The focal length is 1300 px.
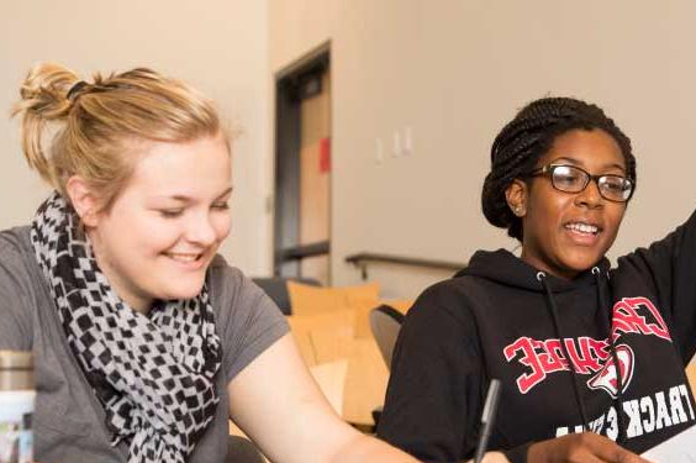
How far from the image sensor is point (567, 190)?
2.01 m

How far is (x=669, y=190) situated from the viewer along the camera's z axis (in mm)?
4297

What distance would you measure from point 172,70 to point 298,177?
1173 millimetres

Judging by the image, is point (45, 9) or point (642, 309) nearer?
point (642, 309)

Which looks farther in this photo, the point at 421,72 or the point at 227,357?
the point at 421,72

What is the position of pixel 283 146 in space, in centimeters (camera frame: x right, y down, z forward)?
(-47, -61, 940)

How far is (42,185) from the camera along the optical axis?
163cm

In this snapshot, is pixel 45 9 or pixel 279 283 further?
pixel 45 9

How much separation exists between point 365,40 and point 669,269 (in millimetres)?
5603

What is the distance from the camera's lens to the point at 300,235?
9.33m

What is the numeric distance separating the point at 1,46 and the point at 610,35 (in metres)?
5.60

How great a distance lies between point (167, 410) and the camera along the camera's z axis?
4.99ft

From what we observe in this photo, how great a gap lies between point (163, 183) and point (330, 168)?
692 centimetres

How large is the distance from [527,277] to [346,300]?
12.1 ft

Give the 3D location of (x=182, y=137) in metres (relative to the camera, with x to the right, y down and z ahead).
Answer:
(-0.19, -0.11, 1.47)

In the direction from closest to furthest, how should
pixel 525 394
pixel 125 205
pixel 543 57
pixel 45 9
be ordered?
pixel 125 205 < pixel 525 394 < pixel 543 57 < pixel 45 9

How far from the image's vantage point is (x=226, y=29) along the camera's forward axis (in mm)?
9670

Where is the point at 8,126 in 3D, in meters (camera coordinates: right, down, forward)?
(-2.35, -0.73, 9.16)

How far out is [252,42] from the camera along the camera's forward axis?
971 centimetres

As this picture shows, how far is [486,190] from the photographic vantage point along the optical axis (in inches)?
87.2

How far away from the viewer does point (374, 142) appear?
7.39 m

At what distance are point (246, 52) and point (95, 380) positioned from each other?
27.3 ft

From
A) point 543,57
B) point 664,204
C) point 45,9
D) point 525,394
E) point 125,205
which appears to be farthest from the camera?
point 45,9
